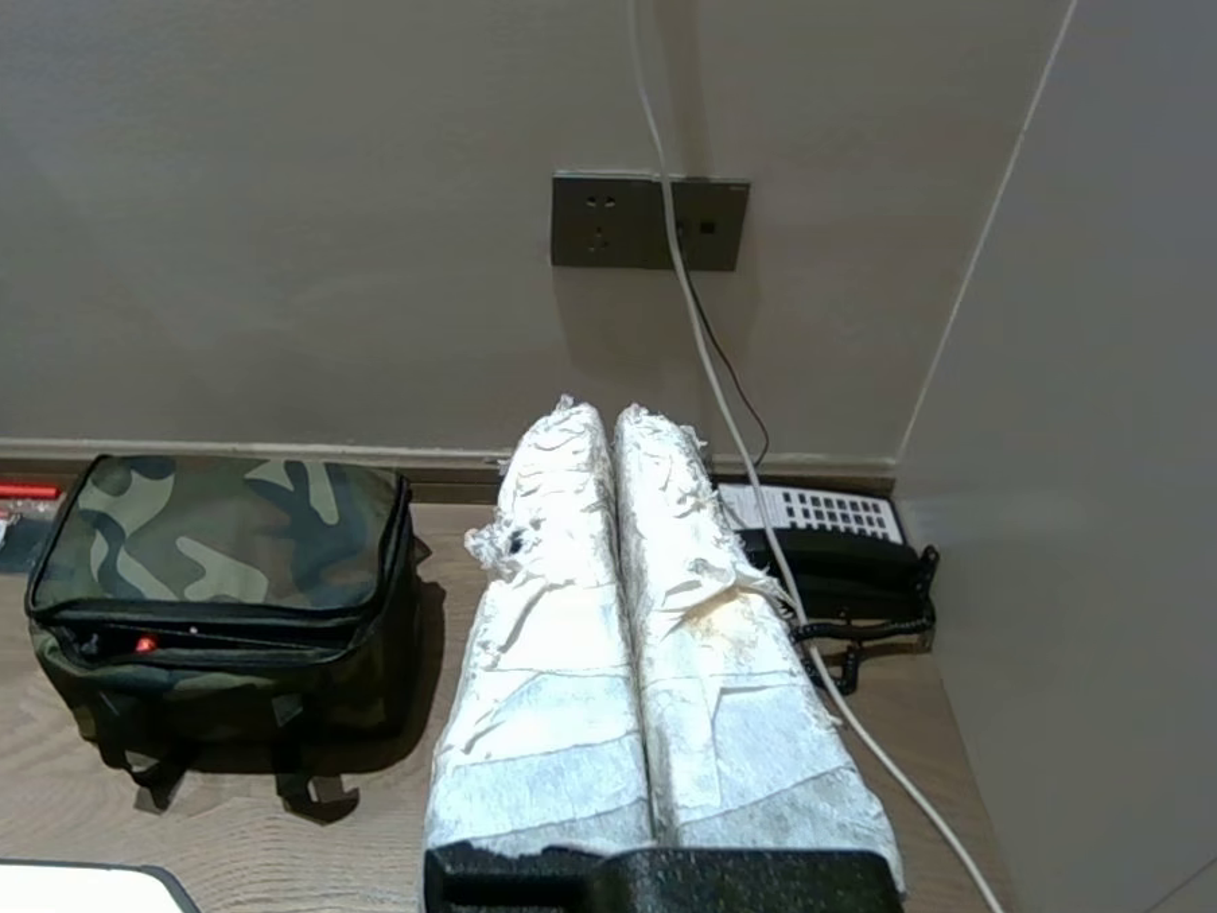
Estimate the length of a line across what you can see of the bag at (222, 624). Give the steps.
Physical size ~ 26.2 cm
Endpoints: (217, 744), (229, 458)
Size in pixels = sqrt((229 - 217)**2 + (744 - 458)**2) = 286 px
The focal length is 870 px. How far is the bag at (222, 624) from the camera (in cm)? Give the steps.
Distance = focal length * physical size / size in pixels = 870 * 26.2 / 286 = 79.7 cm
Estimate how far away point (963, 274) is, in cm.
83.2
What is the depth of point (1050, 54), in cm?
69.2
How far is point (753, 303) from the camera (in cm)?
86.3
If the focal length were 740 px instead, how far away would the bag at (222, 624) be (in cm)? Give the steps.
Distance = focal length * physical size / size in pixels = 740 * 26.2 / 286 = 67.8 cm
